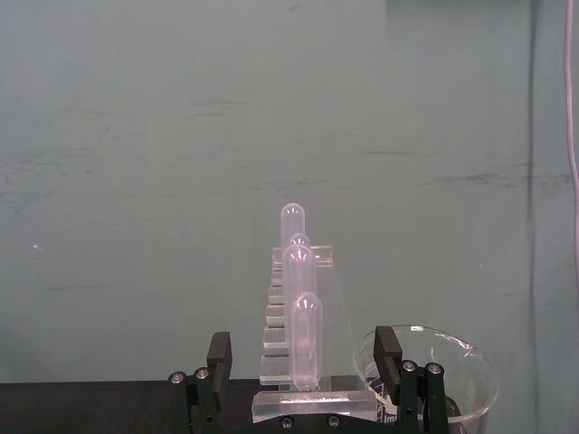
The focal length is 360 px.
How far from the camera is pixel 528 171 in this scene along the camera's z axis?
58.7cm

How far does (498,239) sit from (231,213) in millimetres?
470

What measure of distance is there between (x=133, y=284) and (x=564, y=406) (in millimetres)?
921

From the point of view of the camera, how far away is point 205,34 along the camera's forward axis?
522mm

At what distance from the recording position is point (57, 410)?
0.364 meters

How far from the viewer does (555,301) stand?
2.187 feet

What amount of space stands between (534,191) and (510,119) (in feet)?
0.436

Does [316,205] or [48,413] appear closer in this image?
[48,413]

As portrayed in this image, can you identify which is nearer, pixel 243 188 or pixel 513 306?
pixel 243 188

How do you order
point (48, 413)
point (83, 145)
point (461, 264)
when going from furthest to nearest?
point (461, 264)
point (83, 145)
point (48, 413)

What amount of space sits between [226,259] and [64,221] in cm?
29.3

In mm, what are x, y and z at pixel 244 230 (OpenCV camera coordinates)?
(-75, 21, 619)

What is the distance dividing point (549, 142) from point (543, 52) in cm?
13.9

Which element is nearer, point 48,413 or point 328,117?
point 48,413

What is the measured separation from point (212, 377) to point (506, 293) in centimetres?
69.1

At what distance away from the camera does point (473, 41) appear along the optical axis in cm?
52.7

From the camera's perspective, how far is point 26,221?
62.7 cm

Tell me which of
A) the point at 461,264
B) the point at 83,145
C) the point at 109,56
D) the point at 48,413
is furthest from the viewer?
the point at 461,264

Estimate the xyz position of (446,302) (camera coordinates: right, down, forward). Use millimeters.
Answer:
(296, 158, 663)

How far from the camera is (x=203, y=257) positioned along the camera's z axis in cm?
64.1

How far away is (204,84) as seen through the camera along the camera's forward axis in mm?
542

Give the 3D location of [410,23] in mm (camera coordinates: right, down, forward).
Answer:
(179, -286, 517)

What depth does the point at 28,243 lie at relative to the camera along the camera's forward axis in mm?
641
